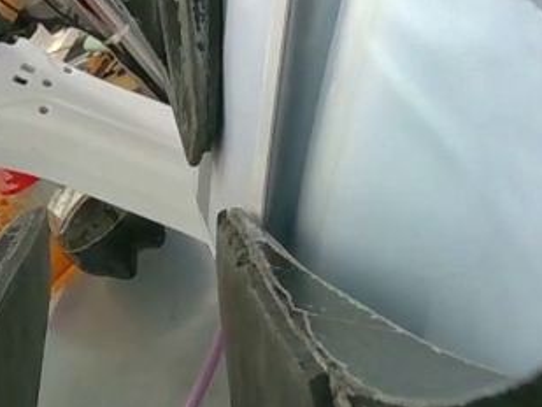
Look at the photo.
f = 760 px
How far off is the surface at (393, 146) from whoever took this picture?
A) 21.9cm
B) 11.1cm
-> B
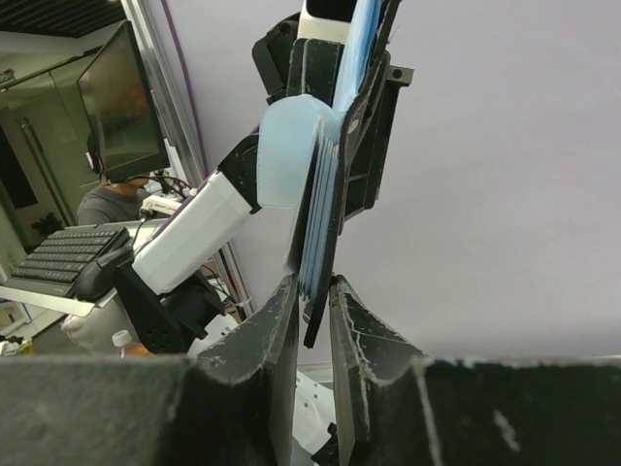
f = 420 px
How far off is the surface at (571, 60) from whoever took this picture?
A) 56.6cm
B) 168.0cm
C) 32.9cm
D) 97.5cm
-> A
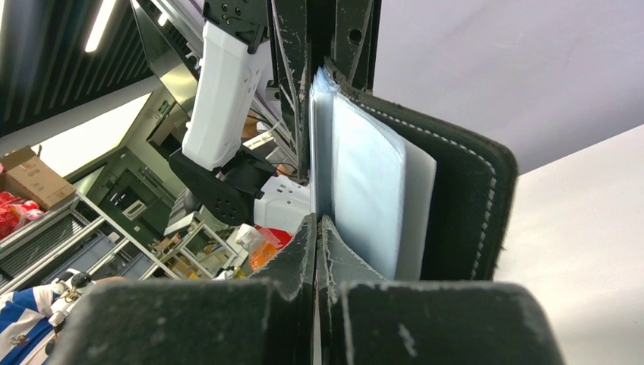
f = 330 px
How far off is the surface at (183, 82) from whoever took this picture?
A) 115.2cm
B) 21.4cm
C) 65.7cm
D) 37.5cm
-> C
